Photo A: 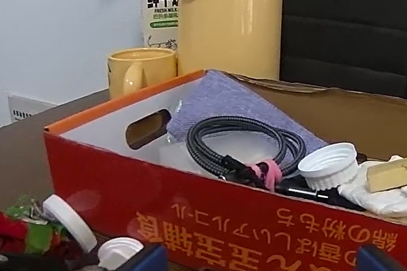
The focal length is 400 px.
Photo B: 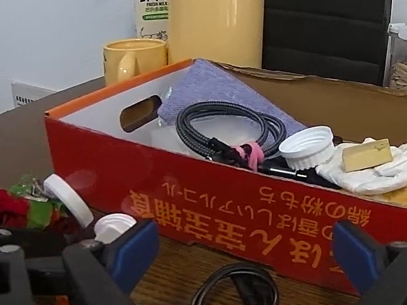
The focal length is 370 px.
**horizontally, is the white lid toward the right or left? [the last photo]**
right

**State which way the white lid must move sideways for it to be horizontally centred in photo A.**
left

